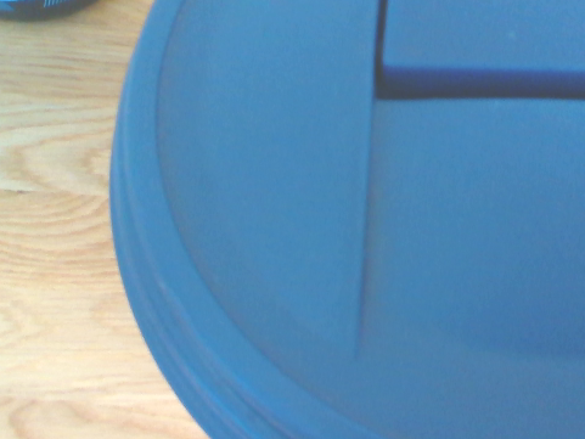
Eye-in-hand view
depth from camera for point (x=118, y=28)
(Unit: inches) -> About 16 inches
Need depth of point (x=77, y=285) from the camera. (Unit: inches) -> About 14 inches
What's the depth to point (x=51, y=124), in inches? -> About 15 inches
